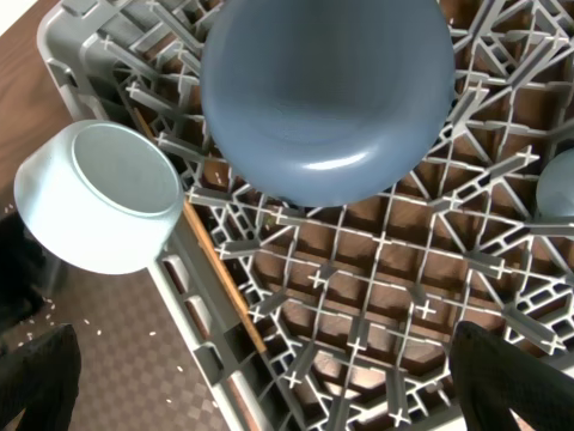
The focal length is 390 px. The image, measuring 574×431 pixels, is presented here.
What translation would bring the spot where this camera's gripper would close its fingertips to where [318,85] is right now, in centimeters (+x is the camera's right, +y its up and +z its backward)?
(2.6, 12.3, -17.1)

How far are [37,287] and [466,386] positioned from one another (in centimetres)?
28.1

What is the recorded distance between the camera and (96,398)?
419 millimetres

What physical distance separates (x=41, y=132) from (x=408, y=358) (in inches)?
18.77

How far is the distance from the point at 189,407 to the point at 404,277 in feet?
0.828

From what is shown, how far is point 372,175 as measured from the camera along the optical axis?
10.91 inches

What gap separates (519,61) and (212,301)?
1.071 feet

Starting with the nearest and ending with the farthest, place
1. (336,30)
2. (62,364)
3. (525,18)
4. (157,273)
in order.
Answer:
(62,364), (336,30), (157,273), (525,18)

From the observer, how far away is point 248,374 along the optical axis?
0.327 metres

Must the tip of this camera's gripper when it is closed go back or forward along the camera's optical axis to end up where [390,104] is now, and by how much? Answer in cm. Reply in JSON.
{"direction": "forward", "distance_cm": 16.3}

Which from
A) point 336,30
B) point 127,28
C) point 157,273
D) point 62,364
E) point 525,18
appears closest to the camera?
point 62,364

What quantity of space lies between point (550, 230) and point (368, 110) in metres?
0.156

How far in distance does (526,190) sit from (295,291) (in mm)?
212

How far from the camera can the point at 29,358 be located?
0.071m

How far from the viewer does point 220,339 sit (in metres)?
0.320

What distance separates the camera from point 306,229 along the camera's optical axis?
1.212ft

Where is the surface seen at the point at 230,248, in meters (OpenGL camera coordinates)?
(-0.051, -0.029, -0.346)

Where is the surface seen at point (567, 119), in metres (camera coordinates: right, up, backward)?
(0.222, 0.076, -0.316)

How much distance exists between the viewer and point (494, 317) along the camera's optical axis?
324 millimetres

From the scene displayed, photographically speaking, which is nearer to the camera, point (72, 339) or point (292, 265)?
point (72, 339)

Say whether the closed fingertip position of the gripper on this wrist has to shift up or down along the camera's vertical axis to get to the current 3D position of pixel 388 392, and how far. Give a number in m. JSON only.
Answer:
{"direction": "down", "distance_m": 0.108}

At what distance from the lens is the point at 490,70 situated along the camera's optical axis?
33.2cm

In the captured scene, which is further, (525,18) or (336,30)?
(525,18)

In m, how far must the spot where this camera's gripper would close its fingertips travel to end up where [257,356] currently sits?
0.279

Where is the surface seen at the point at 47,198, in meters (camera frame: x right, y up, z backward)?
(-0.140, 0.010, -0.219)

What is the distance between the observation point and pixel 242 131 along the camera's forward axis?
281 mm
